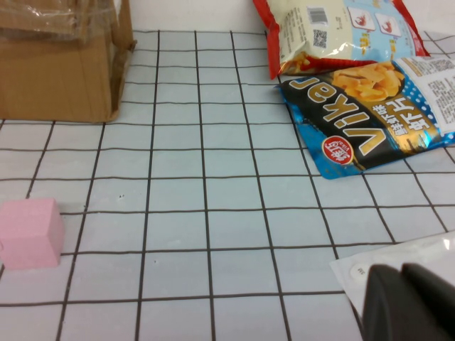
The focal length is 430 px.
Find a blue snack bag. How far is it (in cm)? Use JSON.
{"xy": [365, 117], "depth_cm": 43.2}
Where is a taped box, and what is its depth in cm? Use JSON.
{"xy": [67, 50], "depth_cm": 36.9}
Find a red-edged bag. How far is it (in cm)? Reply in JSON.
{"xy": [316, 35], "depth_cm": 48.5}
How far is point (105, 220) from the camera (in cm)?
35.0
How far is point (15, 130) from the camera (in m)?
0.418
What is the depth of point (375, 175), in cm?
42.0
